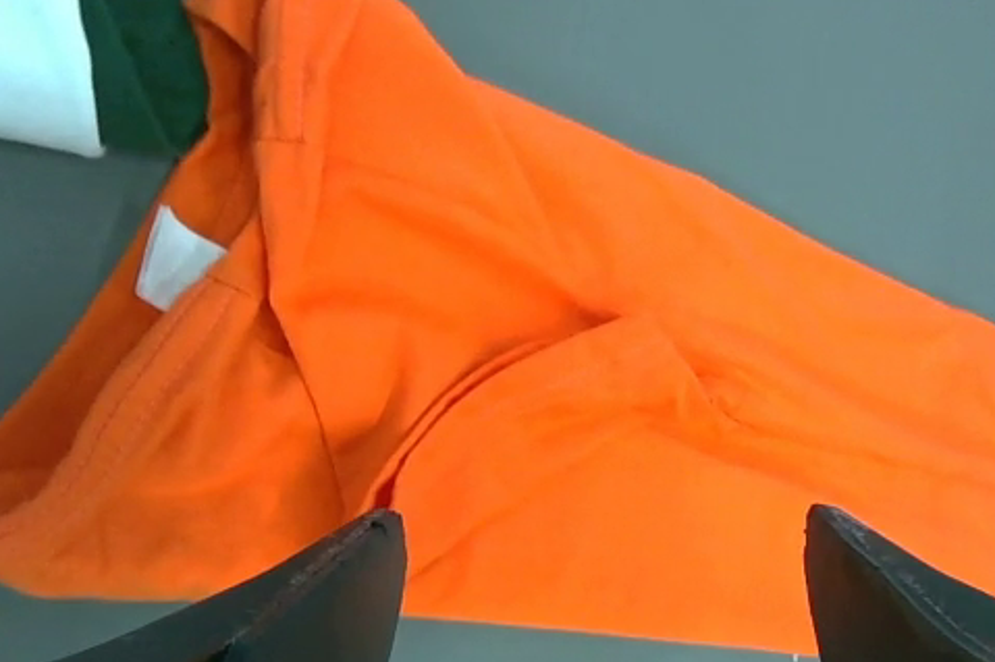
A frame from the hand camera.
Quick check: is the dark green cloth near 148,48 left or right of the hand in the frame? left
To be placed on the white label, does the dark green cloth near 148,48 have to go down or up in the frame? down
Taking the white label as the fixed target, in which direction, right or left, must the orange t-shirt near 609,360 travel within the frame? left
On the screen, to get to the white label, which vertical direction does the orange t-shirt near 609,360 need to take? up
